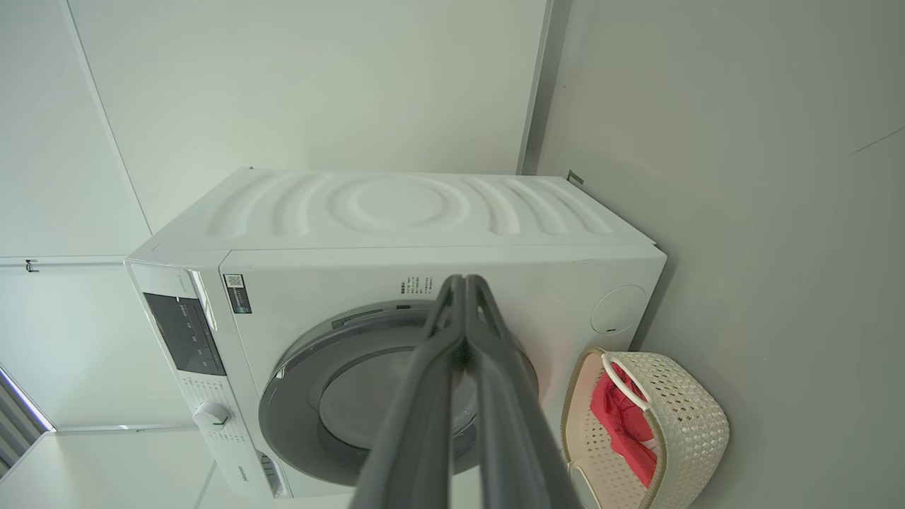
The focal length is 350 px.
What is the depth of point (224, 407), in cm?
58.2
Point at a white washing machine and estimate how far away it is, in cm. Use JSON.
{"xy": [287, 278], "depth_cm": 46.2}
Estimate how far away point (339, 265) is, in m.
0.47
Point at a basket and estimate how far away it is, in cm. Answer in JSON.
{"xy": [693, 460], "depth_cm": 43.0}
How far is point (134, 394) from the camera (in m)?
1.45
